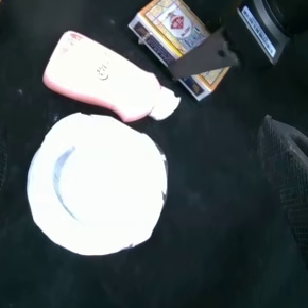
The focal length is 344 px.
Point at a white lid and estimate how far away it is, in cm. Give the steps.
Position in the image: (97, 182)
Endpoints: (34, 155), (158, 218)
Apparent span = √((158 − 34)² + (218 − 155)²) = 139 px
Actual span ≈ 9.8 cm
Depth = focal length × actual span ÷ apparent span = 344 × 9.8 ÷ 139 = 24.3 cm
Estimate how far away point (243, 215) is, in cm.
30.2
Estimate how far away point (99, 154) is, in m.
0.247
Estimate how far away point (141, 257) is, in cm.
26.3
